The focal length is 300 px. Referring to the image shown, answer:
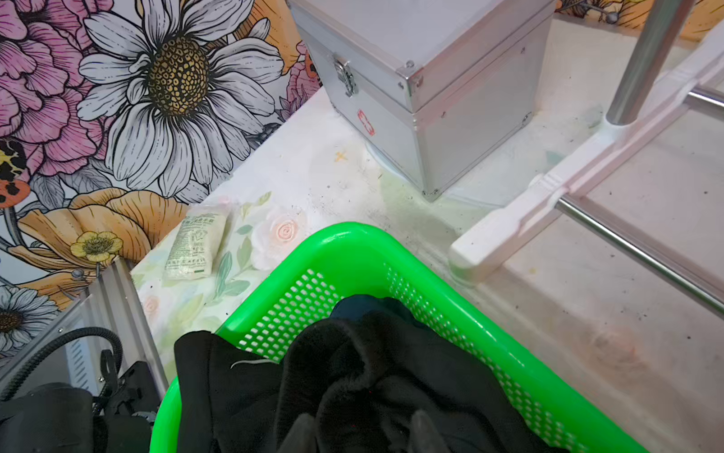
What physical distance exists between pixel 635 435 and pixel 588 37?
0.436 metres

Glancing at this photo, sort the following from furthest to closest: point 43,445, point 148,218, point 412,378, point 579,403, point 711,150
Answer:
1. point 148,218
2. point 711,150
3. point 43,445
4. point 412,378
5. point 579,403

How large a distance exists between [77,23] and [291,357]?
1.473ft

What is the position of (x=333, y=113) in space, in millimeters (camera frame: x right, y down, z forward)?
(-47, -169, 511)

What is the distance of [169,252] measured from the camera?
447mm

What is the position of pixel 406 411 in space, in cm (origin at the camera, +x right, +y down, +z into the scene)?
(2.9, 11.2, 18.8)

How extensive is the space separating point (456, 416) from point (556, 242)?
0.695ft

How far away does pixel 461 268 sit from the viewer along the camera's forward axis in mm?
287

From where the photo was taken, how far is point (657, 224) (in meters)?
0.286

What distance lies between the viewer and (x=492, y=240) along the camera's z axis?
0.932ft

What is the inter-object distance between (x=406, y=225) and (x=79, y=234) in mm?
507

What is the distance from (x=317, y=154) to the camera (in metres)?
0.479

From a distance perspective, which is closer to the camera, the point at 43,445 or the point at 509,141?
the point at 43,445

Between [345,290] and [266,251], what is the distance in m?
0.160

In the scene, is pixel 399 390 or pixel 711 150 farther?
pixel 711 150

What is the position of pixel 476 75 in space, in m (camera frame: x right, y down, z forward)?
(0.102, -0.124, 0.283)

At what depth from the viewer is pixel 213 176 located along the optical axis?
56.2cm

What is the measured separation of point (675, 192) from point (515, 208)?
0.506 ft

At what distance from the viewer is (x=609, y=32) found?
1.400 ft

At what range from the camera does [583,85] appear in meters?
0.385

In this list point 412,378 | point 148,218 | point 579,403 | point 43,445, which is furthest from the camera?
point 148,218

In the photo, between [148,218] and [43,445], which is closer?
[43,445]

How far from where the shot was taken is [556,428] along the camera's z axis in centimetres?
18.2
